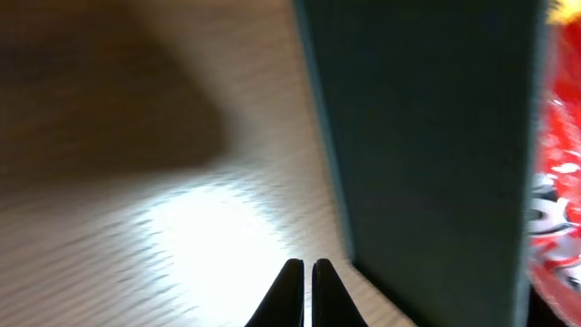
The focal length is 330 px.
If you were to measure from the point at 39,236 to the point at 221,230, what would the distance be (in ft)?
0.179

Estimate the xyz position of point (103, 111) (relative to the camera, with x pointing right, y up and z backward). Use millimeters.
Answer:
(-54, 15, -97)

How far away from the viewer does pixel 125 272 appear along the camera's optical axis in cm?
11.5

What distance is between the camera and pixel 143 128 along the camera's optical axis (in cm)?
10.3

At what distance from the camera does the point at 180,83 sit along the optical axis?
10.3cm

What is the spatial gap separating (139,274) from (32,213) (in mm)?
38

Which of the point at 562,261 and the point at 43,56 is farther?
the point at 562,261

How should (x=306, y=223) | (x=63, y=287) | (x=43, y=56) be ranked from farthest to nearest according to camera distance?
(x=306, y=223), (x=63, y=287), (x=43, y=56)

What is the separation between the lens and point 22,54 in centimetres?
8.5

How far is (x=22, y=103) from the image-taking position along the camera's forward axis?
0.288 ft

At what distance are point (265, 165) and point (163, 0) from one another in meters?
0.063

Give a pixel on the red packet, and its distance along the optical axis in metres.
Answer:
(578, 179), 0.096 metres

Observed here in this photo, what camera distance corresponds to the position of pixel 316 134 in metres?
0.132

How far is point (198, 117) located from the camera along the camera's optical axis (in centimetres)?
10.9

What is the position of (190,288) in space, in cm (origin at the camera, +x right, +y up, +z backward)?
(-3.8, -4.8, -12.8)

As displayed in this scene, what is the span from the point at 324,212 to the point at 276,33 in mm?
77

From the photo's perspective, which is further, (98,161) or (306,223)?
(306,223)

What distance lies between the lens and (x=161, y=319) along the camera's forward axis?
12.7 centimetres
